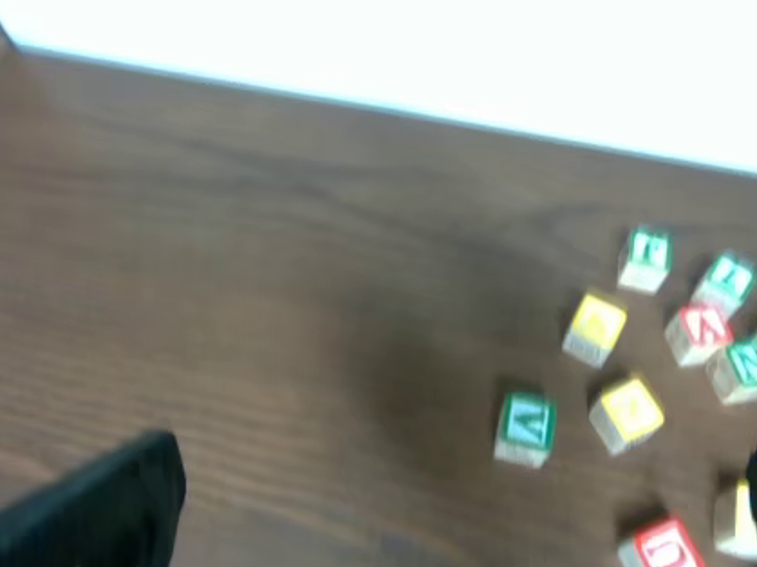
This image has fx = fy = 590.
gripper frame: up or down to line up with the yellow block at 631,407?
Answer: down
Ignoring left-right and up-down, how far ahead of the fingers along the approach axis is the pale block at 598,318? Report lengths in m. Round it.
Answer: 0.26
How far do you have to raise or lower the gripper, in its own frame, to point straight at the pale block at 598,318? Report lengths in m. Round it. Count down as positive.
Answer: 0.14
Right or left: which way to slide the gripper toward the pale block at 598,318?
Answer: right
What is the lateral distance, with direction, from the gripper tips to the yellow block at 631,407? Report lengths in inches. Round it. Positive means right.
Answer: 4
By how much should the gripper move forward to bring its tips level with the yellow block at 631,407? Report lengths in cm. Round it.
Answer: 21
